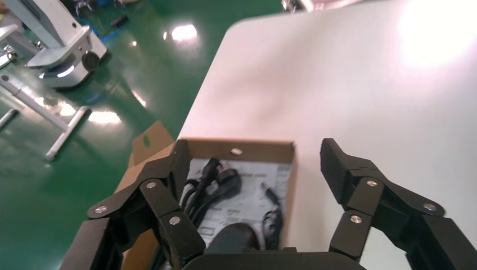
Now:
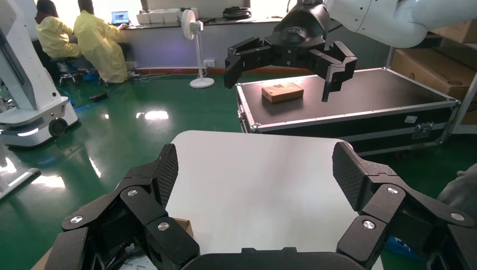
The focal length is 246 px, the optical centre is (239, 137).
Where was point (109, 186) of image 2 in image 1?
[156, 114]
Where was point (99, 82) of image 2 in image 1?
[115, 5]
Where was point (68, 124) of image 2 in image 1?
[100, 56]
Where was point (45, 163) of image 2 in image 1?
[92, 100]
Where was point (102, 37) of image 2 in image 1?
out of view
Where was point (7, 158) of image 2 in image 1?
[58, 100]
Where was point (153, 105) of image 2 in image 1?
[178, 19]
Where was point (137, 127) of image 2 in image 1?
[168, 48]
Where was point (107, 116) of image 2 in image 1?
[134, 43]
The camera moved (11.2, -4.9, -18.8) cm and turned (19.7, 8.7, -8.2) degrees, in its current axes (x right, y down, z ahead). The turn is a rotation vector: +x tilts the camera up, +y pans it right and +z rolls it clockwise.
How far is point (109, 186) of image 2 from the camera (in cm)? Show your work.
Match in image 1: (156, 114)
Lens distortion: small
With the camera's turn undone = (156, 114) rotated by (-19.7, -8.7, 8.2) degrees = (108, 185)
Disparity in x = 108 − 109 = -1 px, too small to triangulate
Depth ≈ 168.8 cm
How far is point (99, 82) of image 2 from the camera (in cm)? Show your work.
Match in image 1: (115, 5)
Lens distortion: small
With the camera's turn undone = (115, 5) rotated by (-19.7, -8.7, 8.2) degrees = (98, 76)
Disparity in y = 76 − 82 = -6 px, too small to triangulate
Depth ≈ 346.0 cm
